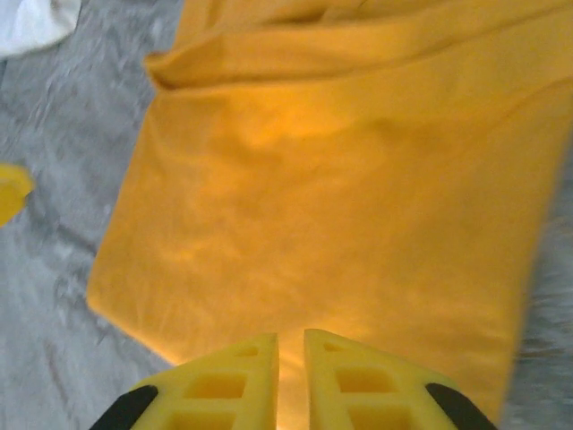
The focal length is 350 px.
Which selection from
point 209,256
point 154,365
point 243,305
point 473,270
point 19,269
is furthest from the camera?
point 19,269

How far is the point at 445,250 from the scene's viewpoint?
0.15 meters

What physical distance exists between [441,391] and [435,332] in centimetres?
9.3

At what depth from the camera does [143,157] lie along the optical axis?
10.71 inches

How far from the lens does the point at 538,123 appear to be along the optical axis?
0.14 meters

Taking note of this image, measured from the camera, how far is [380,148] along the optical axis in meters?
0.17

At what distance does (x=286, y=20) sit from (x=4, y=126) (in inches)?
19.37

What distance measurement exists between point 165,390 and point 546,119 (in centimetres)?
15.7

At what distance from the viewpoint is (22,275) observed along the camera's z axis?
391 millimetres

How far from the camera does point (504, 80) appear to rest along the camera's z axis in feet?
0.45

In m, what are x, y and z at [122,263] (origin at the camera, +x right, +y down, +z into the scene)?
(-0.125, 0.037, 0.263)

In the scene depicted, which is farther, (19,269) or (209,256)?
(19,269)

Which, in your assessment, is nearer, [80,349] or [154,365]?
[154,365]

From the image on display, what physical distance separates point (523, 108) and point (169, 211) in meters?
0.21

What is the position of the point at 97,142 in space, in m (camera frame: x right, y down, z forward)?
(-0.188, -0.072, 0.343)

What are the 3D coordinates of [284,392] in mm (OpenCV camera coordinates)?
(-2, 88, 172)

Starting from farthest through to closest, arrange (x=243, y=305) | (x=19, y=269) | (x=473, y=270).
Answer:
1. (x=19, y=269)
2. (x=243, y=305)
3. (x=473, y=270)

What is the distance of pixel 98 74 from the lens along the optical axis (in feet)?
1.18

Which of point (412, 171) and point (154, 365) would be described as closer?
point (412, 171)

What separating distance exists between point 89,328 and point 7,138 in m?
0.34

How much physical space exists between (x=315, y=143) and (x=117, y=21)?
0.984 ft

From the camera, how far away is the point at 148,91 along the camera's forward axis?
0.31 metres

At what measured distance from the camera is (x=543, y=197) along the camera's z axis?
133mm
